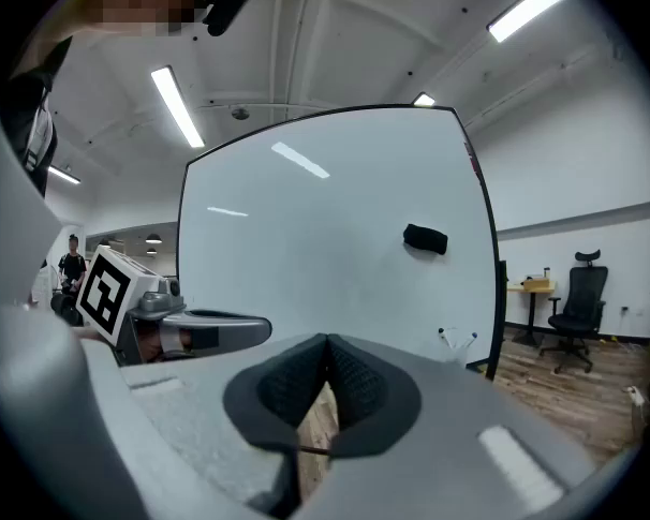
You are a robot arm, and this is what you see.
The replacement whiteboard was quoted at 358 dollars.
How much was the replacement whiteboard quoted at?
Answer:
It was quoted at 358 dollars.
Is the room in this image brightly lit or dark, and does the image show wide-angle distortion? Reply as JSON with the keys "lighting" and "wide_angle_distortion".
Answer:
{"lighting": "bright", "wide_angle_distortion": true}
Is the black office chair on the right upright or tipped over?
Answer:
Upright.
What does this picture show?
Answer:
A wide-angle view past a grey and black gripper shows a large whiteboard with a black object on it, in a white room with a wooden floor, a black office chair and a person in the background.
What's the as-the-crow-flies distance from the black eraser at (425, 238) to the spot at (368, 204)?
Answer:
Approximately 0.180 metres.
